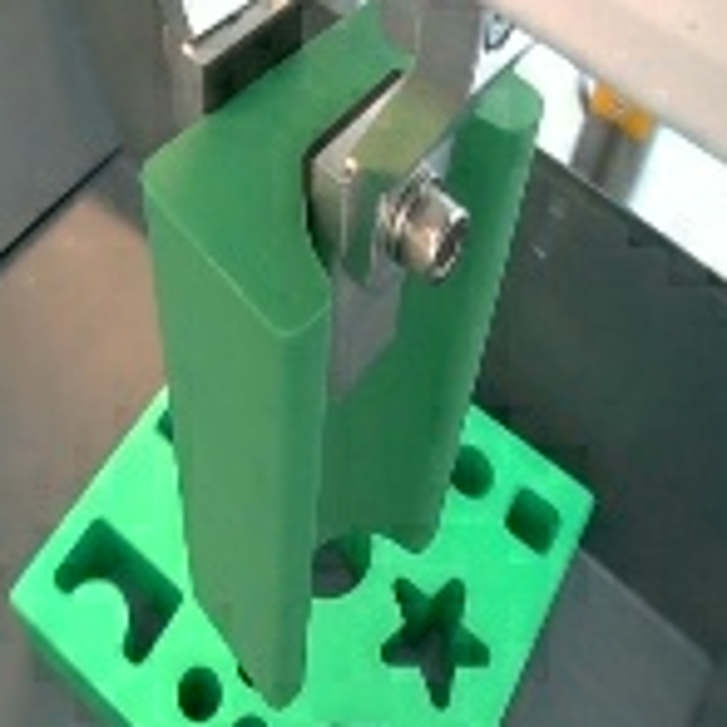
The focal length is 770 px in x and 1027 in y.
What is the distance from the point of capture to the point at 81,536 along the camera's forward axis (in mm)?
395

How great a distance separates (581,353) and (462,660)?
0.14 meters

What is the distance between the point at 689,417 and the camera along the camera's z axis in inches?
16.63

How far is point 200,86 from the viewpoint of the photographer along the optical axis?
0.419 ft

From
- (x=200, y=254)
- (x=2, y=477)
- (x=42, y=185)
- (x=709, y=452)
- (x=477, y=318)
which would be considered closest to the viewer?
(x=200, y=254)

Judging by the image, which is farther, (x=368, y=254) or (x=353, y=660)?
(x=353, y=660)

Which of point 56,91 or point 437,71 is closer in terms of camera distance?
point 437,71

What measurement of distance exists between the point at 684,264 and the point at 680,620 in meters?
0.17

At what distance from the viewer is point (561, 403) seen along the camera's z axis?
1.532 feet

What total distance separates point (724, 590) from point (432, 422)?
1.098ft

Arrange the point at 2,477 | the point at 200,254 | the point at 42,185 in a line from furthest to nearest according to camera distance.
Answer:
1. the point at 42,185
2. the point at 2,477
3. the point at 200,254

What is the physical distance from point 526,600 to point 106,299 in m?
0.32

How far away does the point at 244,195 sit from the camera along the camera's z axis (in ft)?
0.40

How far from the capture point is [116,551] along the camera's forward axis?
1.350ft

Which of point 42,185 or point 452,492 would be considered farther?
point 42,185

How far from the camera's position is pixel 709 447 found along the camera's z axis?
1.385 feet

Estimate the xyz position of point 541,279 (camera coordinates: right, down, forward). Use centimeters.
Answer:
(9.6, -3.4, 44.5)

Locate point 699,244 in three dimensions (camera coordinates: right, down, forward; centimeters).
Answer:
(16.9, -4.4, 42.2)

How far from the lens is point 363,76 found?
13.6 centimetres

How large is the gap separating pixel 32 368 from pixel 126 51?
19.0cm

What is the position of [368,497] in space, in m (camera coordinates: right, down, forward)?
(0.001, 0.025, 0.195)

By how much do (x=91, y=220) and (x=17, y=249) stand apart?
5.7 centimetres

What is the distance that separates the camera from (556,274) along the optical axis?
17.26 inches
